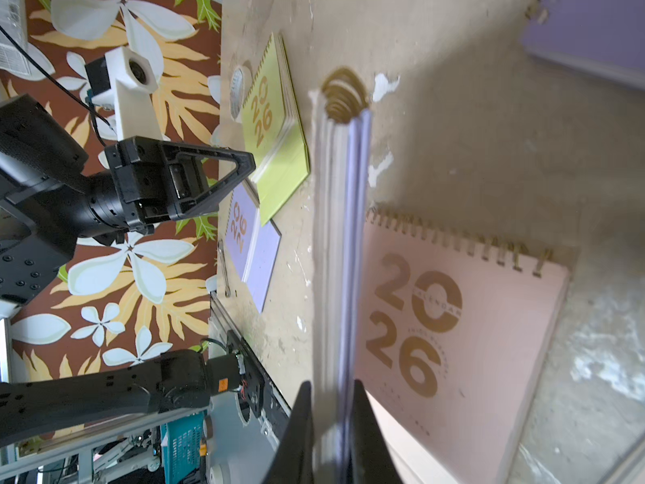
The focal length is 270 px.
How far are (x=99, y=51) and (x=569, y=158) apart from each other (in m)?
0.820

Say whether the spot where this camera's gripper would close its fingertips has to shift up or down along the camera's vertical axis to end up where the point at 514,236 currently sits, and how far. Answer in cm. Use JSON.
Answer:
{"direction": "up", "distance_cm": 5.3}

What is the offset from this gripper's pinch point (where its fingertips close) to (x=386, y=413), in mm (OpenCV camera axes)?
(48, 76, 118)

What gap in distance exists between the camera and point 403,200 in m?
0.216

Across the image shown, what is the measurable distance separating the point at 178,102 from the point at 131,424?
766 millimetres

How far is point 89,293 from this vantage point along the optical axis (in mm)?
637

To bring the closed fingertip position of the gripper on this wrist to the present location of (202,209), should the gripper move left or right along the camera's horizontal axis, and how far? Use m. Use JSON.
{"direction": "left", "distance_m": 0.122}

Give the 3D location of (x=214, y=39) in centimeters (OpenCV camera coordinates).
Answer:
(-27.6, -48.4, 69.9)

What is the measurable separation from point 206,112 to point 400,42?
64.3 cm

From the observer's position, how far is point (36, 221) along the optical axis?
0.825ft

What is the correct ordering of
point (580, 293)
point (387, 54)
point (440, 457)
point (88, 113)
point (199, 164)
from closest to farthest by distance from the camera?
point (580, 293) → point (440, 457) → point (387, 54) → point (199, 164) → point (88, 113)

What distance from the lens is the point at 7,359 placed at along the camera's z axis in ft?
1.846

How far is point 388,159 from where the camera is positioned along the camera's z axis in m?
0.228

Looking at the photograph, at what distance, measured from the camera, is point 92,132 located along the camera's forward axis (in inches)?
23.56

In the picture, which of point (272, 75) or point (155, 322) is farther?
point (155, 322)

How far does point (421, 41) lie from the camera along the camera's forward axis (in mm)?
200

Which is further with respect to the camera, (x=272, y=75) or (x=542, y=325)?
(x=272, y=75)

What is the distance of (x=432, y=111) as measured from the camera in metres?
0.193

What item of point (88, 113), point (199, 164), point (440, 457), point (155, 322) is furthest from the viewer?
point (155, 322)

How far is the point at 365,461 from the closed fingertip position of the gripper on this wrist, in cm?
3.4

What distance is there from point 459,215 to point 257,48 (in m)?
0.456

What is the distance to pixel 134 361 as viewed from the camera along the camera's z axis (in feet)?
2.330

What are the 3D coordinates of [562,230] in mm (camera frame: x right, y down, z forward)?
(122, -5, 134)

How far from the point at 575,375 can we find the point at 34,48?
0.888 metres

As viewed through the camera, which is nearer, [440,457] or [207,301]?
[440,457]

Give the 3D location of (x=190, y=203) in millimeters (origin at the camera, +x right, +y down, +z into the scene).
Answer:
(-127, -35, 263)

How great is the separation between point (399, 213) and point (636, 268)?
133 mm
